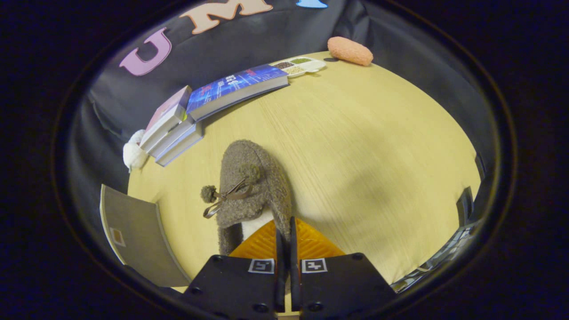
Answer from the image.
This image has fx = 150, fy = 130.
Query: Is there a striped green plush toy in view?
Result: No
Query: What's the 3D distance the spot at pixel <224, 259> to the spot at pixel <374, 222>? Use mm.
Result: 184
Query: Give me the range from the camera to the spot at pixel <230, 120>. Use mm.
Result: 303
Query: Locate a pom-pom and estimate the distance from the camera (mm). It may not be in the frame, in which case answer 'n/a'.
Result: <207, 193>, 141 millimetres
